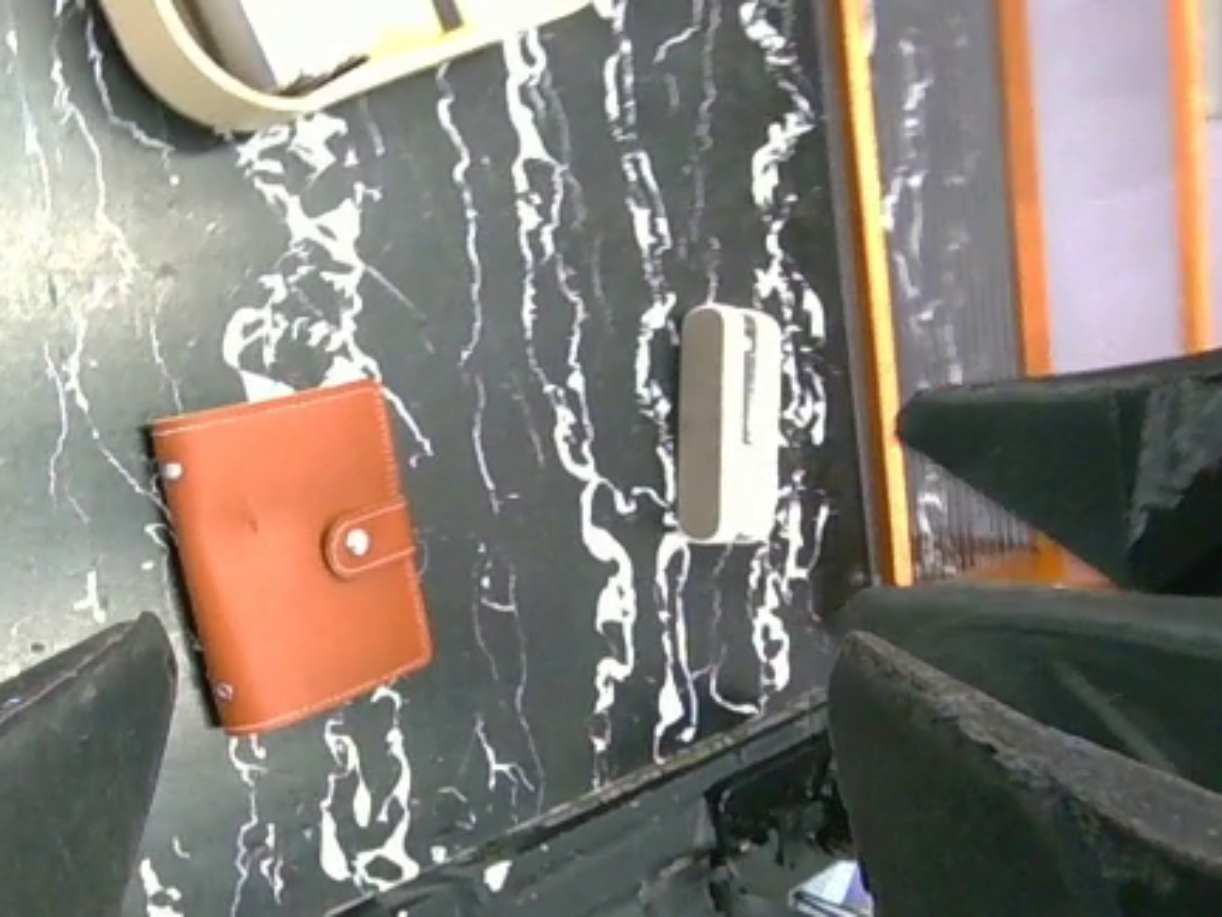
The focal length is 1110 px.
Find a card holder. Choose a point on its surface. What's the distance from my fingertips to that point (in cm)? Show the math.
Where the fingertips would meet: pixel (495, 647), depth ~ 14.9 cm
Card holder: pixel (292, 527), depth ~ 36.3 cm
Forward = object depth - fingertip depth = 36.3 - 14.9 = 21.4 cm
Right of the fingertips ~ -6.9 cm
Down from the fingertips ~ -1.2 cm
Total distance = sqrt(forward**2 + right**2 + down**2) = sqrt(21.4**2 + (-6.9)**2 + (-1.2)**2) = 22.5 cm
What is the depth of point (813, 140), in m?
0.560
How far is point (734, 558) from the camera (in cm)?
53.3
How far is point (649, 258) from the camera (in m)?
0.488
